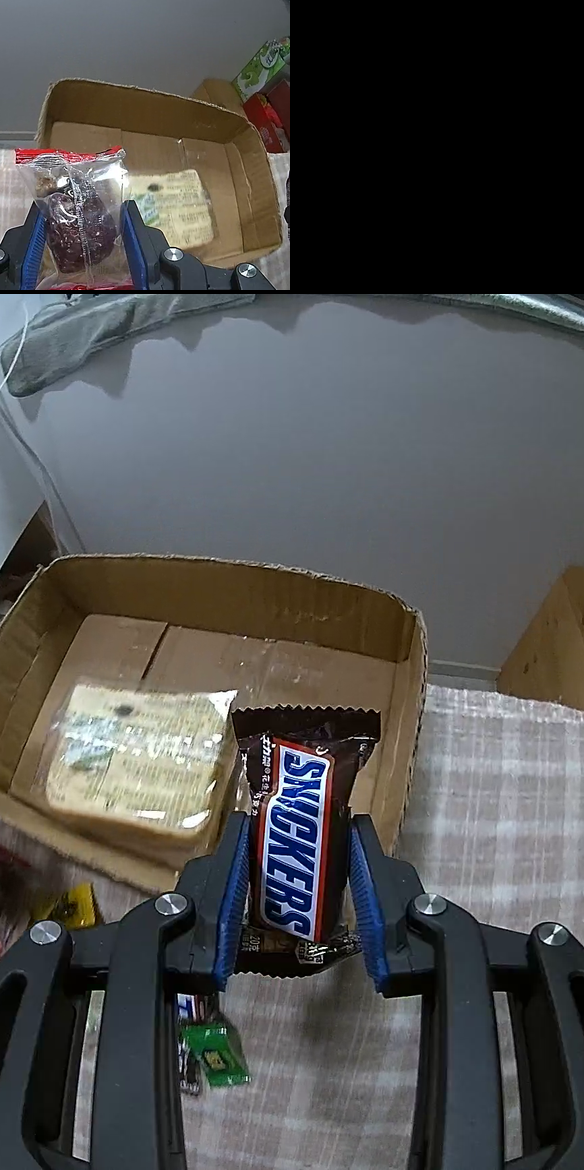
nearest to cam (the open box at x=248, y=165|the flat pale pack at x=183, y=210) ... the flat pale pack
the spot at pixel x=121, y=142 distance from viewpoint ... 27.7 cm
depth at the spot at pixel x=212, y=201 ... 29.6 cm
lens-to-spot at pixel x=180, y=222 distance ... 21.7 cm
